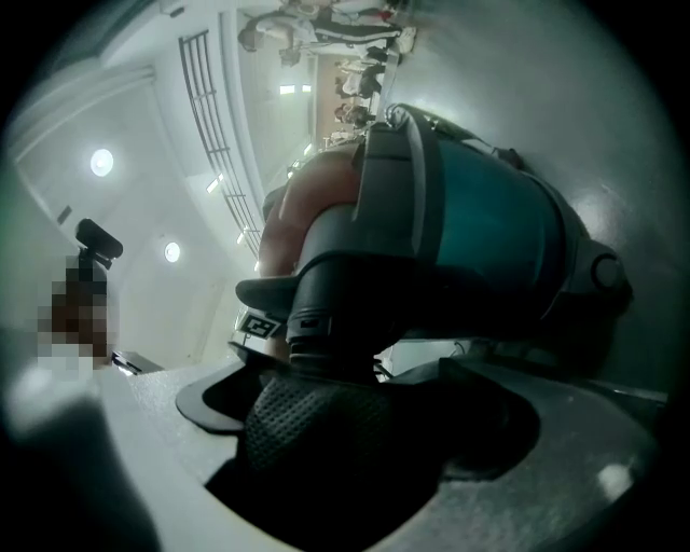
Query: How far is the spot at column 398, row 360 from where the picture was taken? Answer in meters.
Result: Around 0.80 m.
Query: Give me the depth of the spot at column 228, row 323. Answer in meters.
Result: Around 6.52 m.
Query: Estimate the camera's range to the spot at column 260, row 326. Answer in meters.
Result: Around 0.26 m.
